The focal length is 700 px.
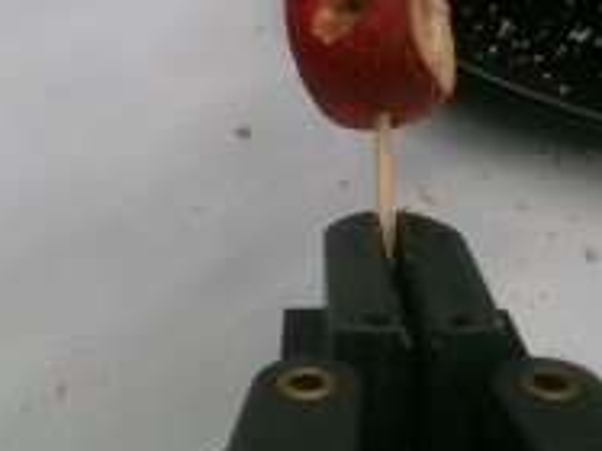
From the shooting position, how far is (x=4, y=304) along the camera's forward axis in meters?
0.16

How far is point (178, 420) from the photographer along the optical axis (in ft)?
0.47

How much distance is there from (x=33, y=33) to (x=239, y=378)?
13.2 centimetres

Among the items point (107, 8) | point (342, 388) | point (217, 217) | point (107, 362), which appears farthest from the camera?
point (107, 8)

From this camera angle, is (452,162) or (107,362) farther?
(452,162)

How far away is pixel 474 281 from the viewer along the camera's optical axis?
0.282ft

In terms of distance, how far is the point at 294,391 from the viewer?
0.07 meters

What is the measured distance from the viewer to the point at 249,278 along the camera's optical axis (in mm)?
164

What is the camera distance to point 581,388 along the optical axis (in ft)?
0.23

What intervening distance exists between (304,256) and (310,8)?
0.271 ft

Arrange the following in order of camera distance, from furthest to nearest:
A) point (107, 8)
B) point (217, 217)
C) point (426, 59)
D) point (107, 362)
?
point (107, 8)
point (217, 217)
point (107, 362)
point (426, 59)

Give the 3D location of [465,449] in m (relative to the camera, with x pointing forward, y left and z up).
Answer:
(0.077, -0.018, -0.025)

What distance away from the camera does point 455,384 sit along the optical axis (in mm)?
76

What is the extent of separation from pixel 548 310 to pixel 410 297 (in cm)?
8.9

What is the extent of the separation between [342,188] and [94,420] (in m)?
0.08

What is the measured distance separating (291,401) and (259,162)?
123 millimetres

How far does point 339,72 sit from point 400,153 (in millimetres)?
99

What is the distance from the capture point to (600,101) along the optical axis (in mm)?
181

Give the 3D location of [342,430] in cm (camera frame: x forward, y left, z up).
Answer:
(6.4, -0.4, -1.9)

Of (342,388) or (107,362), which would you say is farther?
(107,362)

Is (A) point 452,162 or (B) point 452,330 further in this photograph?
(A) point 452,162

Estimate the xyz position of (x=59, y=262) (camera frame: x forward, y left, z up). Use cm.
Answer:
(16.4, 5.6, -0.9)

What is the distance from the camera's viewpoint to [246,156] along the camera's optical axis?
0.19m
